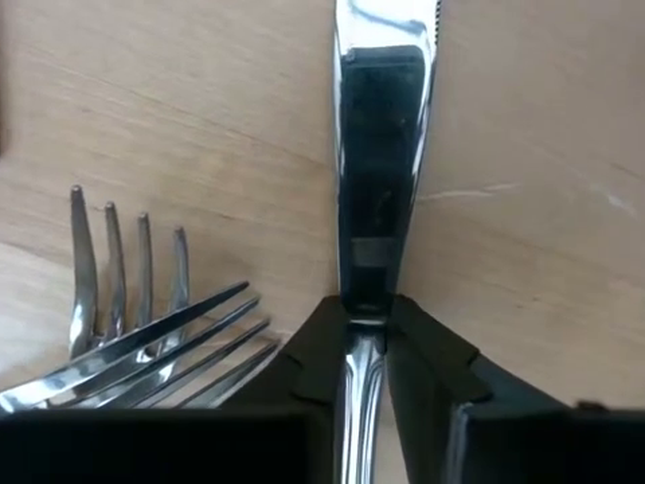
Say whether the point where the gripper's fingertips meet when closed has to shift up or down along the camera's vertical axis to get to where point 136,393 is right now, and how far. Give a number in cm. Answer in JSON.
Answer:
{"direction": "down", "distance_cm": 1.9}

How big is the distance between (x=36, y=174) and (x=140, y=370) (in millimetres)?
51

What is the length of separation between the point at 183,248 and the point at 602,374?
0.106 m

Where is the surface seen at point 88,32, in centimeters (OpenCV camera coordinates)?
(-4.9, -4.3, 9.0)

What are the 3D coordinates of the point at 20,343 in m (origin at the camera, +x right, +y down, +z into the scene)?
(-0.076, 0.026, 0.110)

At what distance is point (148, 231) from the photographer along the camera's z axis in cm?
10.1

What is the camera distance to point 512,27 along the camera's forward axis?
0.087 m

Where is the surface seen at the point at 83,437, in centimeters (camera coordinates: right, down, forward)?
(-1.9, 1.5, 3.4)

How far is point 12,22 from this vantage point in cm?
9.0

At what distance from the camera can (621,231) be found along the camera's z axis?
3.80 inches

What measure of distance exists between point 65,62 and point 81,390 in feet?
0.248

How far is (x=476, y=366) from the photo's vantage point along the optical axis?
6.7cm

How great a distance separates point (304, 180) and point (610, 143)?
0.217 ft

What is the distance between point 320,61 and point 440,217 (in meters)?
0.042

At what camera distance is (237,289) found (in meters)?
0.104

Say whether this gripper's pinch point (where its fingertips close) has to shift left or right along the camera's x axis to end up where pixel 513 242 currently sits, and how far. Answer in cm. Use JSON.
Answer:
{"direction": "right", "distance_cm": 3.2}

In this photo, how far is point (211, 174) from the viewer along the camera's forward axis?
9.7 centimetres

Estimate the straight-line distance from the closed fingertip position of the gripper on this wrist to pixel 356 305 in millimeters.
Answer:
11

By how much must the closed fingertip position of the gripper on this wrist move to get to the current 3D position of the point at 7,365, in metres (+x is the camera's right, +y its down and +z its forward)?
(-0.093, 0.013, 0.003)

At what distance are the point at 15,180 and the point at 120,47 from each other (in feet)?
0.129

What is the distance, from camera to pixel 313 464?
0.131 ft

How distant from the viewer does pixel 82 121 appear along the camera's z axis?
9.5 centimetres
